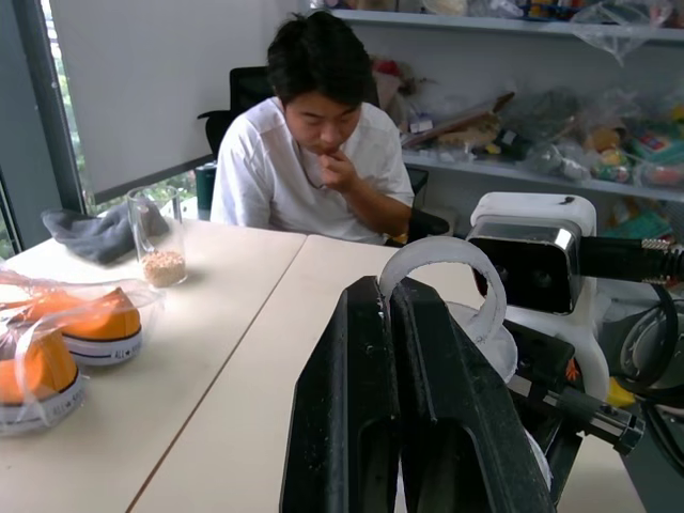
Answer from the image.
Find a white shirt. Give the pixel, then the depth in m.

289,190, 0.90 m

